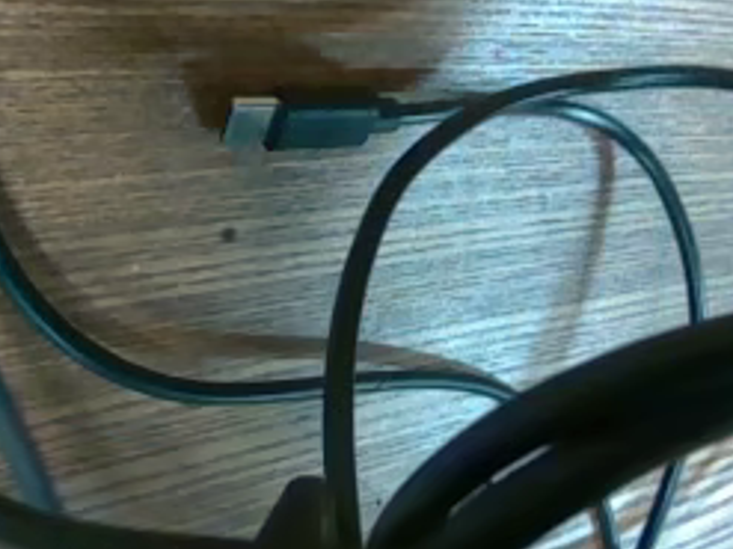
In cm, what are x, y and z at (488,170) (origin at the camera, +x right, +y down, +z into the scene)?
(2.2, -1.9, 17.0)

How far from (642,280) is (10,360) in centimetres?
13.0

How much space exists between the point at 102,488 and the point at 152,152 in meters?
0.05

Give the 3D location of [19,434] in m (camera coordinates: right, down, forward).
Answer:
(-0.048, 0.022, 0.136)

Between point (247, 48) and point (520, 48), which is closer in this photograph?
point (247, 48)

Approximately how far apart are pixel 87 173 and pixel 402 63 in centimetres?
5.3

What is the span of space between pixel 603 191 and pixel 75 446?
0.11 m

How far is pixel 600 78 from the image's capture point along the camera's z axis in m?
0.18

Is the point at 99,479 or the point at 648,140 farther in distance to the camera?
the point at 648,140

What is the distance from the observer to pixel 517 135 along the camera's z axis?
0.17 metres

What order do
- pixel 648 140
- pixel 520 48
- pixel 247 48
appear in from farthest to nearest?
pixel 648 140 → pixel 520 48 → pixel 247 48

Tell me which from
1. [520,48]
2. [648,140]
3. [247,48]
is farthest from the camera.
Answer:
[648,140]

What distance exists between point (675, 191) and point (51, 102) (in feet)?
0.42

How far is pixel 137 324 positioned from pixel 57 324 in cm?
1.3

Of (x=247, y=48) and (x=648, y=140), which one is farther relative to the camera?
(x=648, y=140)

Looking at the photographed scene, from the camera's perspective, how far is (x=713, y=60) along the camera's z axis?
19.5 cm

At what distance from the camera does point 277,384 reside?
15.9cm

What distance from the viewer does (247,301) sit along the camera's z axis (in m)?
0.15

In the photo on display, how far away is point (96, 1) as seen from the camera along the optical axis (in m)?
0.12

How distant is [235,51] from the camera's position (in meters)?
0.14

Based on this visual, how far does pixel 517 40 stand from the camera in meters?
0.16

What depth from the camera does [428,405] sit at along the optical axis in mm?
182

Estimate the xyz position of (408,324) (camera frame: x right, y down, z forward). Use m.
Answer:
(0.007, 0.009, 0.172)
